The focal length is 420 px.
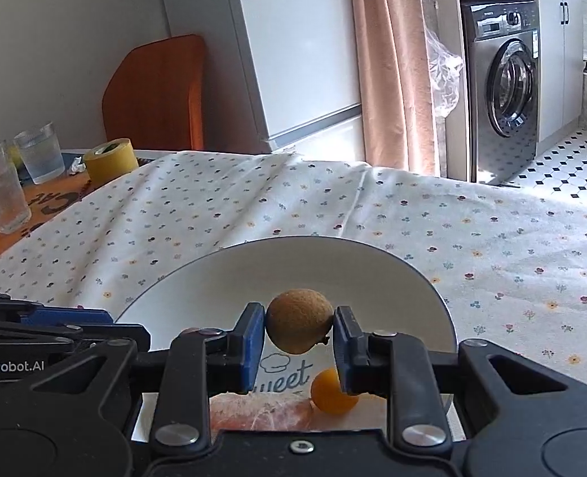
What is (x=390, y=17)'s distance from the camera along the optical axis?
1044 millimetres

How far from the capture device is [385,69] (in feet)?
3.664

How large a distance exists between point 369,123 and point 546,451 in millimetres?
1221

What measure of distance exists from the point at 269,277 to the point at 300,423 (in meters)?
0.119

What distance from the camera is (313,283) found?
0.285 meters

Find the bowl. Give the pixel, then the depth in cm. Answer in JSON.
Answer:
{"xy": [424, 292], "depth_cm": 23.1}

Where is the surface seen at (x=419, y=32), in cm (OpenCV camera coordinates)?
(37.2, -60.1, 109.3)

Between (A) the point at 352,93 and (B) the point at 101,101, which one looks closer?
(A) the point at 352,93

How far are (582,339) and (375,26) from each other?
3.518 ft

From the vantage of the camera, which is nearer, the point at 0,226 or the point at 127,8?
the point at 0,226

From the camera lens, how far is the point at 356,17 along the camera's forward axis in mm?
1053

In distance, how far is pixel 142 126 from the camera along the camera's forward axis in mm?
1206

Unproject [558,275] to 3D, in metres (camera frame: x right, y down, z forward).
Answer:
(0.194, 0.030, 0.264)

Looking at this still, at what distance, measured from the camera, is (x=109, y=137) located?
1287 millimetres

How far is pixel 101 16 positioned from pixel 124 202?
1.036 m

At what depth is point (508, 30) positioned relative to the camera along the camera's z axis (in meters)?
1.412

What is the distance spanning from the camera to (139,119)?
120.7 centimetres

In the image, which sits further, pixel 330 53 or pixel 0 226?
pixel 330 53
